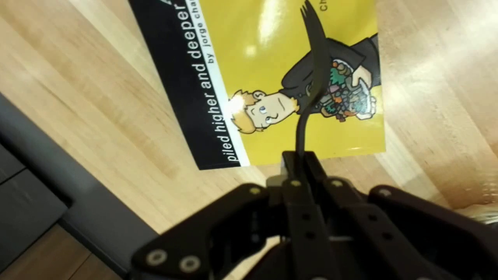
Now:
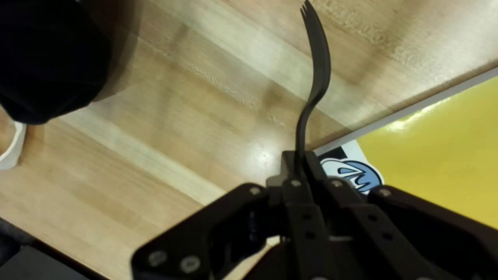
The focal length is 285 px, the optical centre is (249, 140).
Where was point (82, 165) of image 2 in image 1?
out of view
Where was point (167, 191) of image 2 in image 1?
out of view
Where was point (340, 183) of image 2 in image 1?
on the gripper
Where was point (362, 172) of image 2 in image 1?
out of view
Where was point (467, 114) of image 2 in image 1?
out of view
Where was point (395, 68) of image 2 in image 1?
out of view
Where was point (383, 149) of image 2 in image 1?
out of view
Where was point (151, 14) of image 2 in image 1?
out of view
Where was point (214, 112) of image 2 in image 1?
out of view
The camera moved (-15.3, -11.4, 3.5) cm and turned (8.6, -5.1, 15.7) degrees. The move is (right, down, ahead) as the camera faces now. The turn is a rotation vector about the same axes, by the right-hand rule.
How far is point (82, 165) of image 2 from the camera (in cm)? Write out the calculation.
Same point in image 1: out of view, so can't triangulate
Depth: about 27.0 cm
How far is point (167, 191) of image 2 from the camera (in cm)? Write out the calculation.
Same point in image 1: out of view, so can't triangulate
Depth: about 26.4 cm
